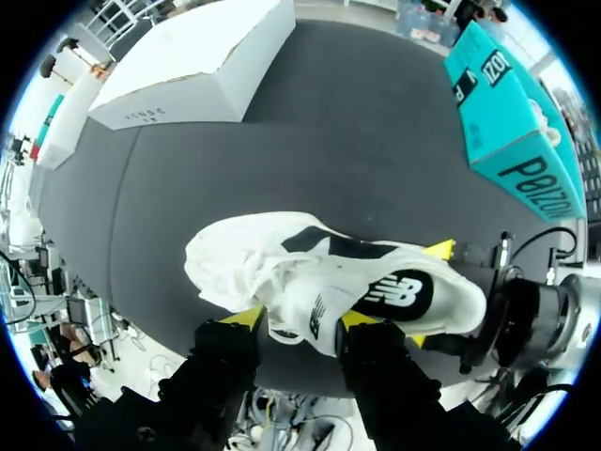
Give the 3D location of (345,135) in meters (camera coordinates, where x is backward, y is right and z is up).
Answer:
(-0.230, 0.055, 0.122)

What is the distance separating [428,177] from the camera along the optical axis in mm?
223

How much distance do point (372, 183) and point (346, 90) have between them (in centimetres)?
15.0

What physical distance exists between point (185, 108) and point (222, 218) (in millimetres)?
172

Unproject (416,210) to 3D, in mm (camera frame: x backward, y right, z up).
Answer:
(-222, 146, 26)

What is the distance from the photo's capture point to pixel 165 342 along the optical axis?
0.750 ft

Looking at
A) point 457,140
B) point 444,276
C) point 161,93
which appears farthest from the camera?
point 457,140

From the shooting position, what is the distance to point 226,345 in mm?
78

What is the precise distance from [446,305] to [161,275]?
1.177 ft

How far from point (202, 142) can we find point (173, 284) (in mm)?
206

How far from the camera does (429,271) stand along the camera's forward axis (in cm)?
14.7

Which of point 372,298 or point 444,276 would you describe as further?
point 372,298

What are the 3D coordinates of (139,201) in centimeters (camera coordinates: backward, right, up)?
(-23.9, -26.4, 4.8)

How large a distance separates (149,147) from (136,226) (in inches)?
5.43

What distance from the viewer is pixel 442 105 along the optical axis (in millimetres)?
226

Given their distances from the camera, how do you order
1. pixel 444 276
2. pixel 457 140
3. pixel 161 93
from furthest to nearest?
pixel 457 140 > pixel 161 93 > pixel 444 276

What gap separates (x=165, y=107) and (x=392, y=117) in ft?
1.087

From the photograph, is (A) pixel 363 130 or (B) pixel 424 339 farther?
(A) pixel 363 130

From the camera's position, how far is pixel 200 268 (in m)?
0.184

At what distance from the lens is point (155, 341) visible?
0.229 m

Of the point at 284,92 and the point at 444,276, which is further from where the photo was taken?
the point at 284,92

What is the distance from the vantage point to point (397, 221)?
0.223m

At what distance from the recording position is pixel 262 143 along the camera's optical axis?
233 millimetres
